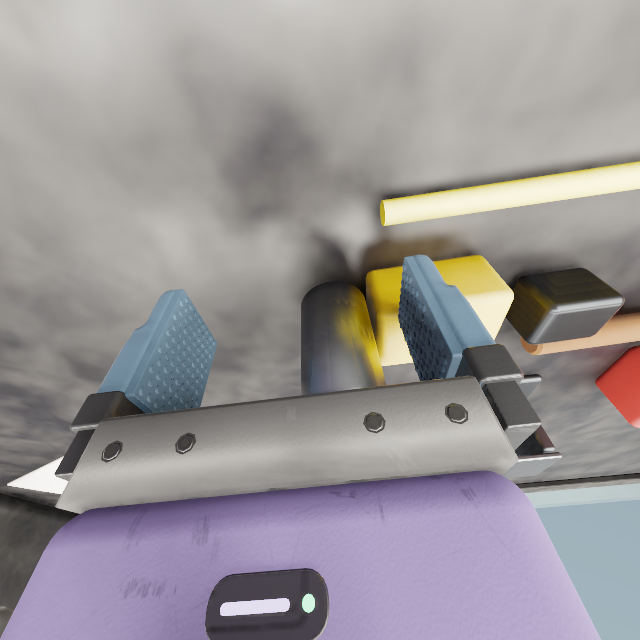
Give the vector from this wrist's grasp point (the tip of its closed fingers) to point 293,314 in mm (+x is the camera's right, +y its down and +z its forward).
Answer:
(-9, 3, 61)

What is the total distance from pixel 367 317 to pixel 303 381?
0.06 metres

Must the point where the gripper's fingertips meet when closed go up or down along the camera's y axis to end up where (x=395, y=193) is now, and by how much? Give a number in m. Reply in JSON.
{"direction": "up", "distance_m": 0.055}

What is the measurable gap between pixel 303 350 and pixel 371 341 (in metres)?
0.04

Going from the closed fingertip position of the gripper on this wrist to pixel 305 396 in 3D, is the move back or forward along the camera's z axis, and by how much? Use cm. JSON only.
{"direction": "back", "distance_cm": 6.3}

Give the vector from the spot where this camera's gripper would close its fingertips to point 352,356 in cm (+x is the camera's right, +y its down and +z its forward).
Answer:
(2.5, 2.5, 0.1)

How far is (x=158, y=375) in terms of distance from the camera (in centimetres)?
9.5

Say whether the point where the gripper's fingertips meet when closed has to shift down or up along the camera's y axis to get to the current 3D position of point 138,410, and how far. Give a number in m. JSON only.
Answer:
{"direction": "down", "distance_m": 0.036}

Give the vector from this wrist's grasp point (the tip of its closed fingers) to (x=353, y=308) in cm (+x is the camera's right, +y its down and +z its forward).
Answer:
(2.9, 0.1, 2.7)

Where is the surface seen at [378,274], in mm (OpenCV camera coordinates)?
(34, -26, 161)

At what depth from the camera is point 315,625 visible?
0.131 ft

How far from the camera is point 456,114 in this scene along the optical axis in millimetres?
115

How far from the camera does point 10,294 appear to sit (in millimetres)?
168

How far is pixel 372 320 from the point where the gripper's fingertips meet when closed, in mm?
51

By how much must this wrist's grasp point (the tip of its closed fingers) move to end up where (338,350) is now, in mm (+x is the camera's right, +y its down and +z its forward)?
(19, 22, 3)

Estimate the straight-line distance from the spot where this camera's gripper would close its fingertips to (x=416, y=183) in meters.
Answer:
0.08

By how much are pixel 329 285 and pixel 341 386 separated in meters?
0.07

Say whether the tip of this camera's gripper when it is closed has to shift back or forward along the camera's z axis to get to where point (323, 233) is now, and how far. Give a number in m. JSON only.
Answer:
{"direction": "forward", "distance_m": 0.019}

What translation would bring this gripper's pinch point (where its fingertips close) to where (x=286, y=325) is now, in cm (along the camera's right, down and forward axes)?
(-1.4, 1.1, 6.8)

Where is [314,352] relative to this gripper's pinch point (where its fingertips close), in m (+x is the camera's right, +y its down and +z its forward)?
(0.007, 0.024, 0.009)
